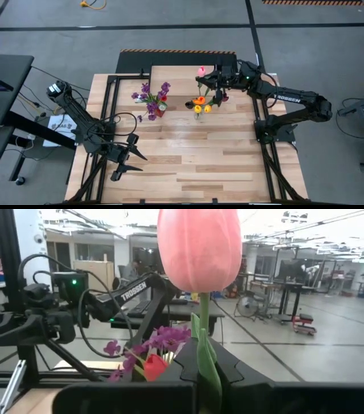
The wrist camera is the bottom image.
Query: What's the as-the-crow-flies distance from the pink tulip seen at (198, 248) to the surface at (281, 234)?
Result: 561 centimeters
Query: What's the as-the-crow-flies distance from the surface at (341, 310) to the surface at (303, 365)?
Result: 395 centimeters
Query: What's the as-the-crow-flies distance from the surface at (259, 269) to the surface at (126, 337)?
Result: 393 centimeters
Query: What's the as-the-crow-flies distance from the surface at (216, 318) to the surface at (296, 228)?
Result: 473 centimeters
